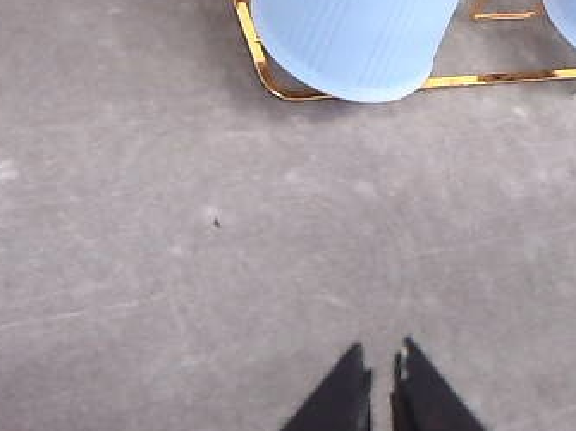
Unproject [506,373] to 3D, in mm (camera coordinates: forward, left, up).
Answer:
(324, -92, -67)

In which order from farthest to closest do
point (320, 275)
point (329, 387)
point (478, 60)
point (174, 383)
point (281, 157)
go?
point (478, 60), point (281, 157), point (320, 275), point (174, 383), point (329, 387)

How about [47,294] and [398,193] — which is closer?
[47,294]

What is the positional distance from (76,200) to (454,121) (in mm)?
188

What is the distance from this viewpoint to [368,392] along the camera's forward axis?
0.348 ft

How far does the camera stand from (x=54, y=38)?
349 millimetres

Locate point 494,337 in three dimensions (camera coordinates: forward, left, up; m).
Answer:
(0.332, -0.089, -0.053)

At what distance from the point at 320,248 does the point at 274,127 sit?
6.3 cm

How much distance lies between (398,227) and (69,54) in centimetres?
16.1

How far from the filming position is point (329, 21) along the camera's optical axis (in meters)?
0.30

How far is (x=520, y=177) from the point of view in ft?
1.26

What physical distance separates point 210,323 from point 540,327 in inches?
5.79

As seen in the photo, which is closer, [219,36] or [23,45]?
[23,45]

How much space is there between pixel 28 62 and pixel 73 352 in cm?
12.9

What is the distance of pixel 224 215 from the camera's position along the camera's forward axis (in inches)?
12.86

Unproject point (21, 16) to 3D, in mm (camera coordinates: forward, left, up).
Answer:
(350, 114, 86)

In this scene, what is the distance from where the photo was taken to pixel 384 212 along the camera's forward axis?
35.0 centimetres

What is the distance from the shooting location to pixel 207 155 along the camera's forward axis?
34.0 centimetres

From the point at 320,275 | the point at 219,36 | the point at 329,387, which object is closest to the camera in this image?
the point at 329,387

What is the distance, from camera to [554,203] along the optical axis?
0.38 m

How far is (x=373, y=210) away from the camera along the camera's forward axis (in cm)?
34.9
